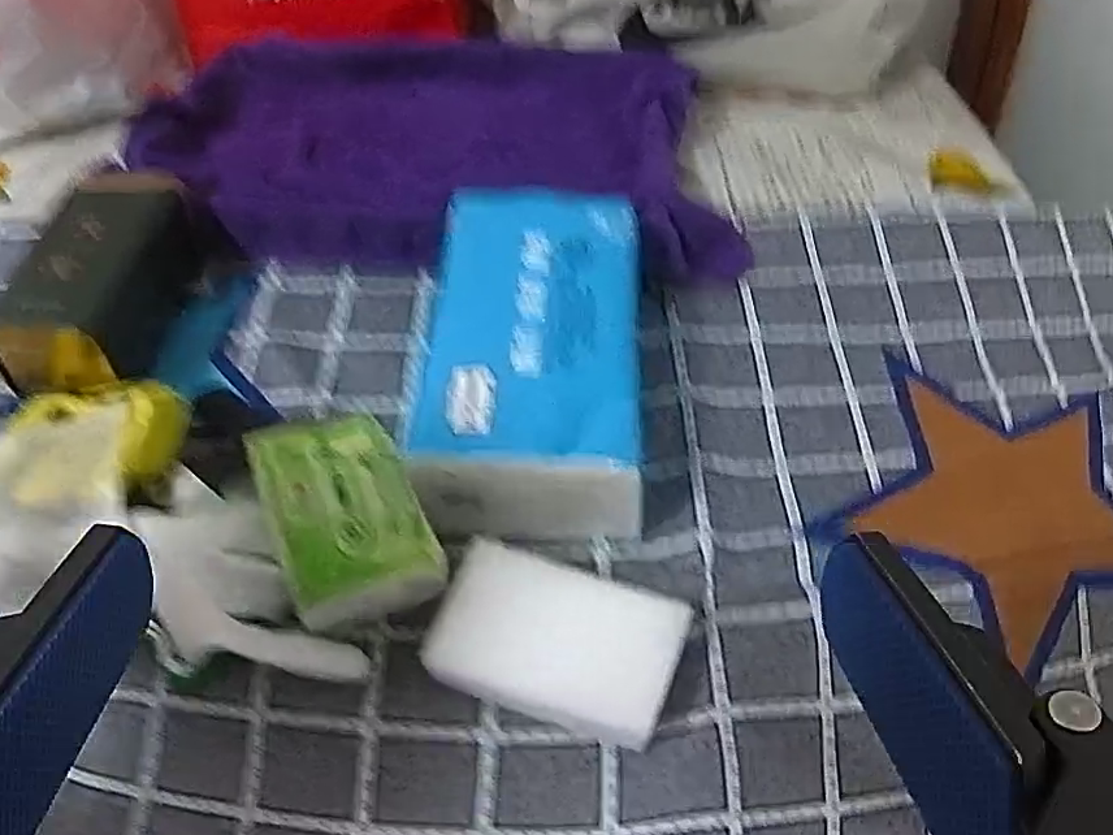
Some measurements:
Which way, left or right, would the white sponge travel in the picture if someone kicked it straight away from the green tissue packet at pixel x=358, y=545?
Right.
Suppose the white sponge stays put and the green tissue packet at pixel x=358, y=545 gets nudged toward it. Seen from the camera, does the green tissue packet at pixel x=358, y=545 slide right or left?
Right.
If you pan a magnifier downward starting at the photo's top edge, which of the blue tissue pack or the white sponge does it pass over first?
The blue tissue pack.
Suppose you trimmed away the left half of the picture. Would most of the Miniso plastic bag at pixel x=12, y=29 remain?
No.
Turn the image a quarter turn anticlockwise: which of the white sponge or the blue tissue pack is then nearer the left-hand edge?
The blue tissue pack.
